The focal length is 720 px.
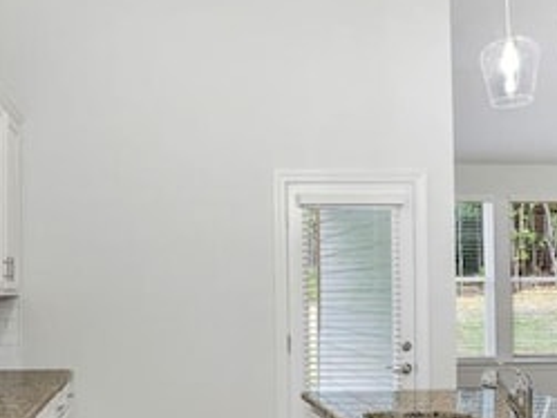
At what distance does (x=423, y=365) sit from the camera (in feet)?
15.0

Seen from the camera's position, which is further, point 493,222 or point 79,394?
point 493,222

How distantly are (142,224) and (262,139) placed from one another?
0.92 metres

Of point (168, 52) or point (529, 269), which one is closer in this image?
point (168, 52)

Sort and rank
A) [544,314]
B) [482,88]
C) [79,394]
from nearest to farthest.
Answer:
[79,394] → [482,88] → [544,314]

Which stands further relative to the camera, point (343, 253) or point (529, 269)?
point (529, 269)

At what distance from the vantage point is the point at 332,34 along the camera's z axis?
15.7ft

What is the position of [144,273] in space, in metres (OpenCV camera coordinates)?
(-0.84, 0.40, 4.38)

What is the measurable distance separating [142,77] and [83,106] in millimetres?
405

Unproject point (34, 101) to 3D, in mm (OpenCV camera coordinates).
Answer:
(-1516, -661, 4405)

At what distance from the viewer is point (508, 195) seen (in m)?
8.39

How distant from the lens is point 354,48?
15.7ft

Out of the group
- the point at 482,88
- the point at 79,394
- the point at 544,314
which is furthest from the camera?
the point at 544,314

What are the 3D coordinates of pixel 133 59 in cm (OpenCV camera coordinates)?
(-92, -92, 455)

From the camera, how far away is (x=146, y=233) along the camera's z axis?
4.41 metres

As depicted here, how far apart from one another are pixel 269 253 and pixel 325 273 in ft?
1.28

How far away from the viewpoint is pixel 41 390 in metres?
3.31

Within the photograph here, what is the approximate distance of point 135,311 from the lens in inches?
171

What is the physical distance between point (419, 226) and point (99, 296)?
6.72ft

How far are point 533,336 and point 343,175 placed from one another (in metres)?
4.56

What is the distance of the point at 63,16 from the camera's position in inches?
178

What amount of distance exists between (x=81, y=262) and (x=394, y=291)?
6.52 feet

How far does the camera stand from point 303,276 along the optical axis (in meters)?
4.57
